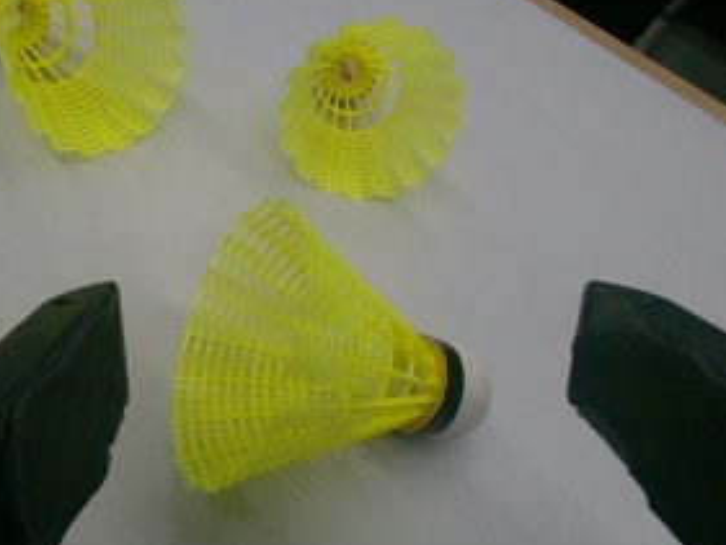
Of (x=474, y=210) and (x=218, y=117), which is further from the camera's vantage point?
(x=474, y=210)

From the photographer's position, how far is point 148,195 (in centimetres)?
17.9

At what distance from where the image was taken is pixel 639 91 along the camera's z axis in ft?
1.221

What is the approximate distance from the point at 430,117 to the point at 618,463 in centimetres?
13.2

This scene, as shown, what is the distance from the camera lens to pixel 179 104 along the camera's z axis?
0.695ft

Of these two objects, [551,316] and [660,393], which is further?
[551,316]

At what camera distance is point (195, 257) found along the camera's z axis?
6.74 inches

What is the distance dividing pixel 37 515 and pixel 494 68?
1.045 feet

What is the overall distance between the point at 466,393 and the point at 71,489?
0.099 meters

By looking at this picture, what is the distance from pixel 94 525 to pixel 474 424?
97 millimetres

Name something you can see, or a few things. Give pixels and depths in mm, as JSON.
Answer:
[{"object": "yellow shuttlecock", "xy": [321, 349], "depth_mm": 108}]

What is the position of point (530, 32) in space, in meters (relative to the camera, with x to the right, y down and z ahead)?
(0.106, -0.154, 0.374)

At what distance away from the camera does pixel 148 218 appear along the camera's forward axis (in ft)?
0.569

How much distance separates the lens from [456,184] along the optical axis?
0.796 feet

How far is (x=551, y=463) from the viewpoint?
17.3 centimetres

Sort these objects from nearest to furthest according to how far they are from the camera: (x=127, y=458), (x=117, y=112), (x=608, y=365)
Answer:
(x=608, y=365), (x=127, y=458), (x=117, y=112)

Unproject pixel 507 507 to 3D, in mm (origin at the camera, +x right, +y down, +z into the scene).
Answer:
(39, 65, 159)

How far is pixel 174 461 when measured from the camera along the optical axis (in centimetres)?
13.2
